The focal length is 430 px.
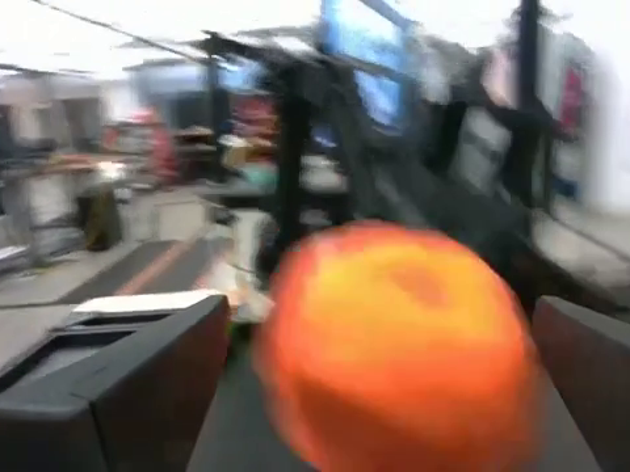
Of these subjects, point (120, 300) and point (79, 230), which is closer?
point (120, 300)

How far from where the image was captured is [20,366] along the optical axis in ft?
2.015

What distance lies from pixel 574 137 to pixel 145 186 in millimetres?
4507

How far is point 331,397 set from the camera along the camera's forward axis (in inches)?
3.52

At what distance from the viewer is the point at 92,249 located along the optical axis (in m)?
4.003

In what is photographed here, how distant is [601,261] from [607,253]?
0.169m

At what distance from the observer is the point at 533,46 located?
51.8 centimetres

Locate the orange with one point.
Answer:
(395, 333)

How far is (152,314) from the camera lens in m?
0.727

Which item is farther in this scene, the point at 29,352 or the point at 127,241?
the point at 127,241

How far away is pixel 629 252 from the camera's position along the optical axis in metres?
2.818

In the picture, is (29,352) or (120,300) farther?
(120,300)

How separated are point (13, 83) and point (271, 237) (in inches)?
186.13

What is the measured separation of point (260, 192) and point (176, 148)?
4.331m

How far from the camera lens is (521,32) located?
51.6 cm

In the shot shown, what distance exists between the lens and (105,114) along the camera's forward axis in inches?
184.46

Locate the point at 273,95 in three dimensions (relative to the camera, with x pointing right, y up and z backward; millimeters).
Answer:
(-42, 148, -452)

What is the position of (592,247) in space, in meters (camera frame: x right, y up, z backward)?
(2.069, -0.083, -3.003)
